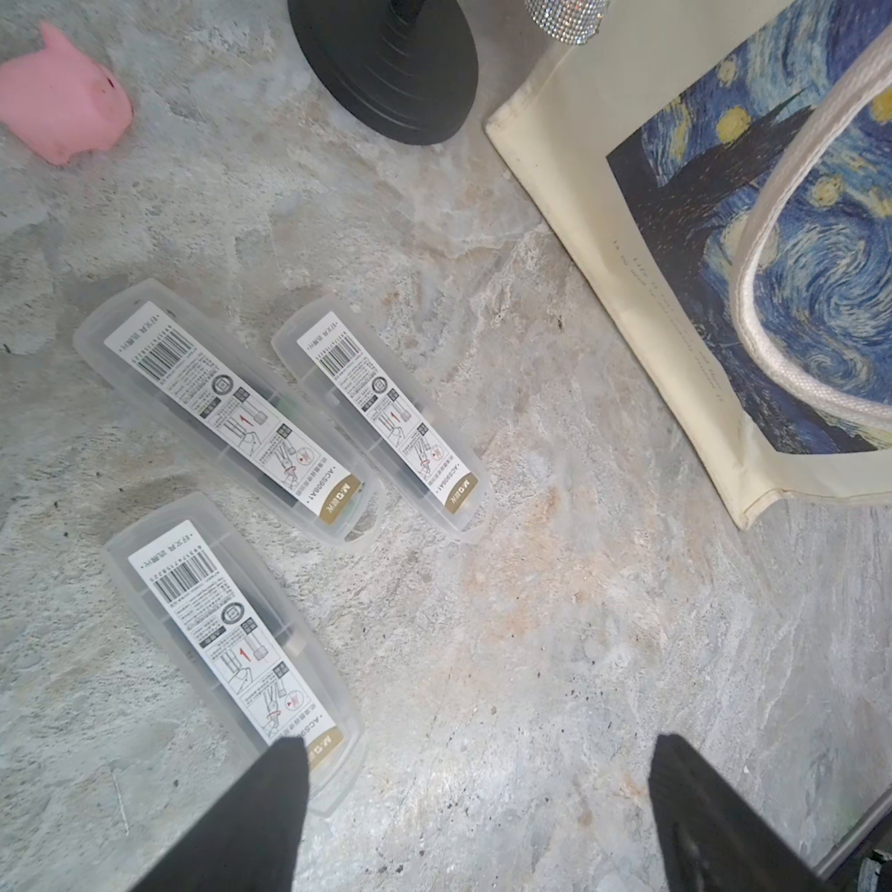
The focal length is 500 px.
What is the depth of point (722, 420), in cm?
37.1
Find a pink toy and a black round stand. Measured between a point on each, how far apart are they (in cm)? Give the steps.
Pink toy: pixel (61, 103), depth ≈ 18.7 cm
Black round stand: pixel (388, 53), depth ≈ 27.4 cm
Difference in the image plane ≈ 13.6 cm
Depth difference = 27.4 − 18.7 = 8.7 cm
Straight-line distance = √(difference in the image plane² + depth difference²) = √(13.6² + 8.7²) = 16.1 cm
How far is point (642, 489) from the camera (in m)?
0.359
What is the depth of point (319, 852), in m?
0.220
